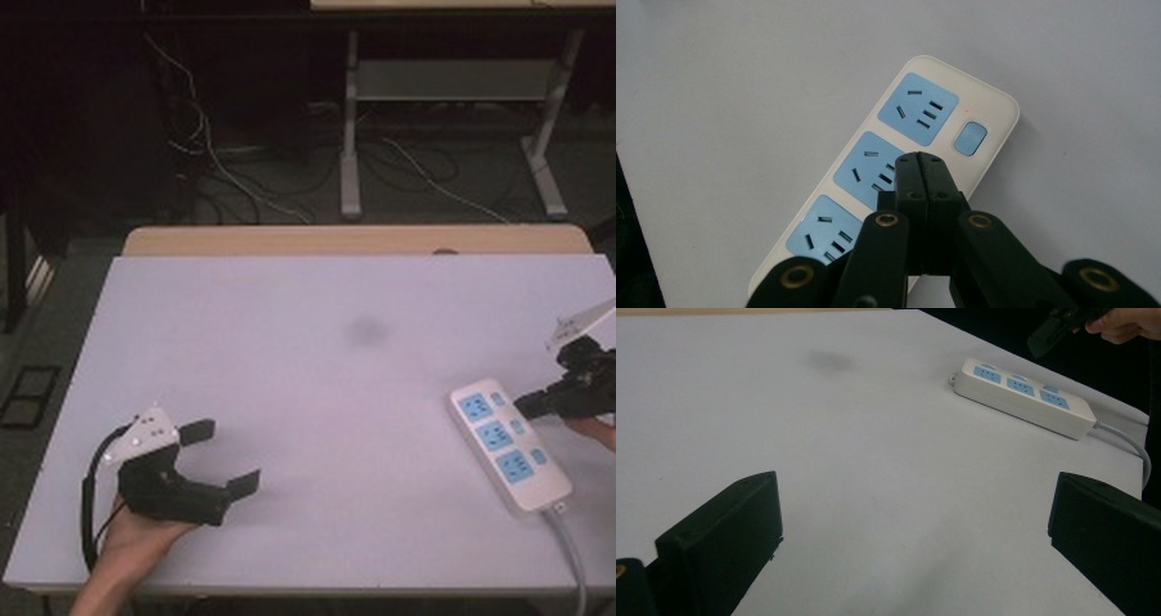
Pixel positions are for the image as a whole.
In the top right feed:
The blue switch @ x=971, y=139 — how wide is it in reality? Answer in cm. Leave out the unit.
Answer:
1.1
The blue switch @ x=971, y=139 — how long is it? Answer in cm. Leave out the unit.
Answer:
1.8
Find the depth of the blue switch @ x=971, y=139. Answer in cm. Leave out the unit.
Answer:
14.4
